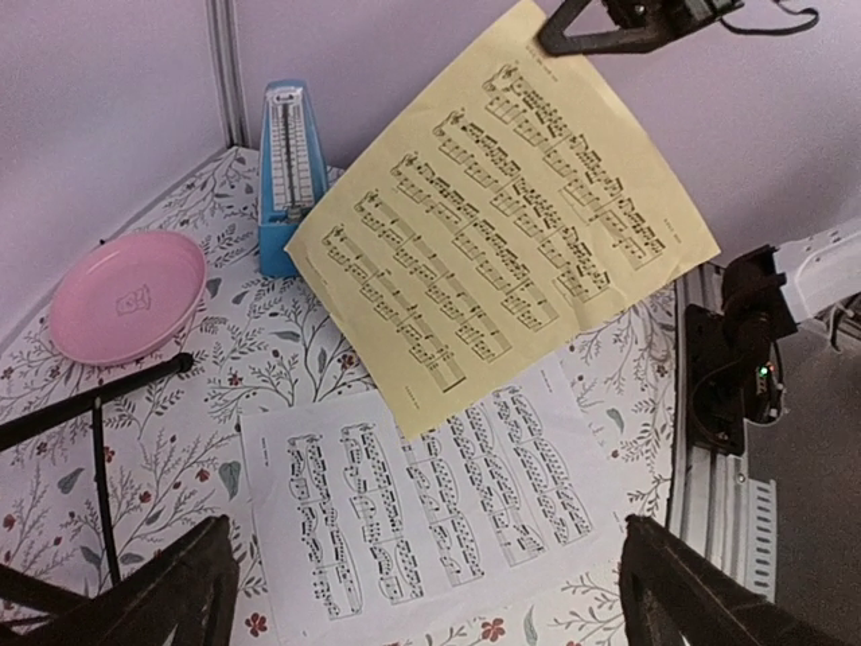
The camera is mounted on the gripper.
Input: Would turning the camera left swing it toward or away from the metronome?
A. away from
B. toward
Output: B
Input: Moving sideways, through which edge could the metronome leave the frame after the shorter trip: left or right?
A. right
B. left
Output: B
